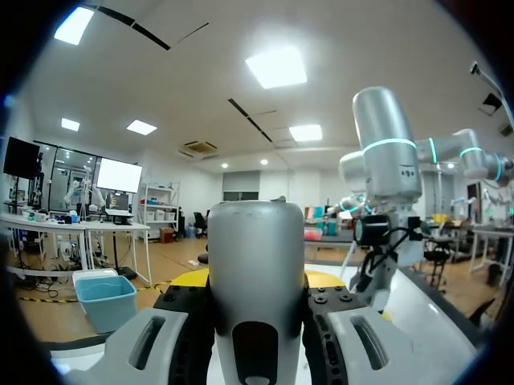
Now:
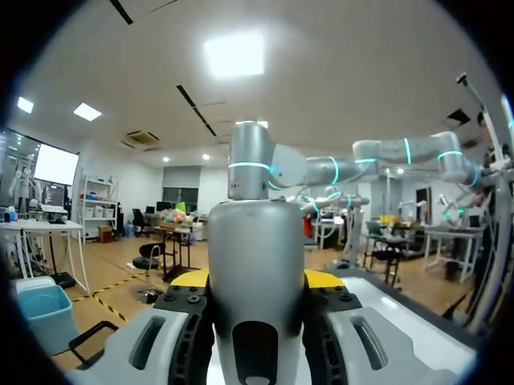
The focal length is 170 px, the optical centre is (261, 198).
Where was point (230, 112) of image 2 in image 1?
[282, 119]
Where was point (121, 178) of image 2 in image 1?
[181, 184]
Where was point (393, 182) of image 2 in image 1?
[445, 178]
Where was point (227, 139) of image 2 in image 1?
[283, 144]
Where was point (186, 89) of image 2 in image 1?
[237, 101]
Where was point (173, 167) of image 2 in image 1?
[233, 172]
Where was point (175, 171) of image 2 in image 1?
[234, 176]
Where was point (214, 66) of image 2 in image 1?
[259, 79]
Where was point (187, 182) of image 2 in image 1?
[247, 186]
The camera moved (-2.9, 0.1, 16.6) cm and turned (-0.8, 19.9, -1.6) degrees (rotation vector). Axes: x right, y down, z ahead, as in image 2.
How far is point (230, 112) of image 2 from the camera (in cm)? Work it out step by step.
Same point in image 1: (282, 119)
Lens distortion: too large to triangulate
Depth by eye ~ 258.5 cm
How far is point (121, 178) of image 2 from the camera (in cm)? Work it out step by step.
Same point in image 1: (181, 184)
Lens distortion: too large to triangulate
Depth by eye ~ 370.9 cm
